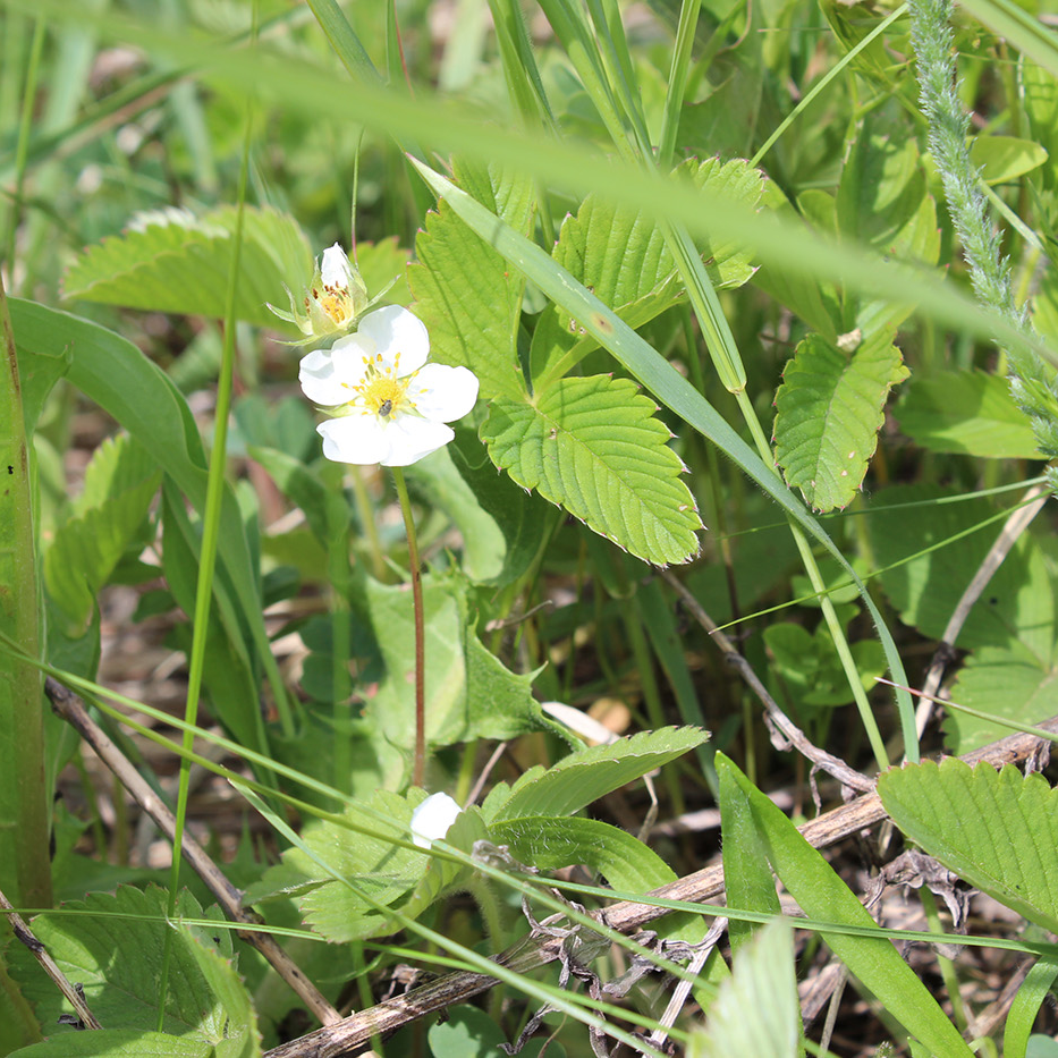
how far away is the hairy flower stem located at (419, 633) from the camera in this shot
In centimeters, please.
16.5

how far away is the white strawberry flower located at (387, 392) from the camera in this shot
In centimeters, please.
16.0

how far away is the spot at (610, 421) from the camera in this shot
In centimeters, please.
15.6

how far away is the curved grass blade located at (665, 392) from the camera in this shot
In centimeters, please.
15.2

how far away is the dry brown stick located at (673, 890) from the camera in this shot
In centimeters, please.
15.6

